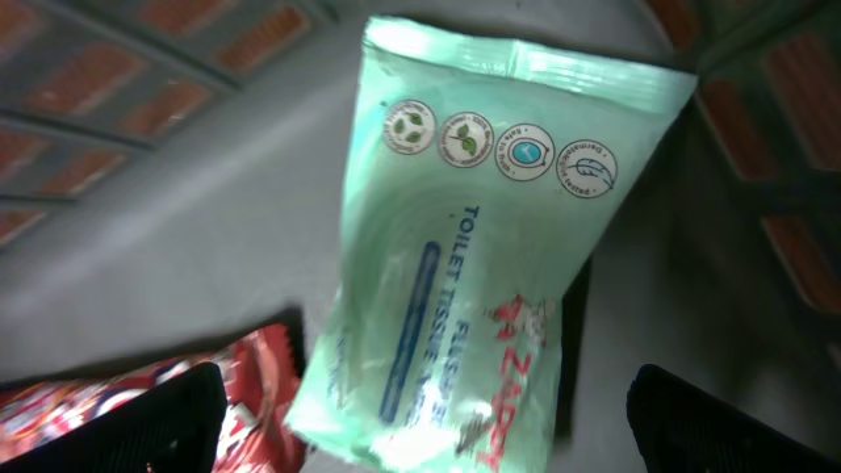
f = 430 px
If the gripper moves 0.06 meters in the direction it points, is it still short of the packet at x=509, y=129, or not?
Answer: no
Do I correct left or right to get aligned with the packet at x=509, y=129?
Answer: right
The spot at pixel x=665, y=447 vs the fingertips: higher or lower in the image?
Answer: lower
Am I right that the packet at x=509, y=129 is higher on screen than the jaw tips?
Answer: yes
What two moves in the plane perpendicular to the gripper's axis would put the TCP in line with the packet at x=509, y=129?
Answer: 0.022 meters right / 0.049 meters up
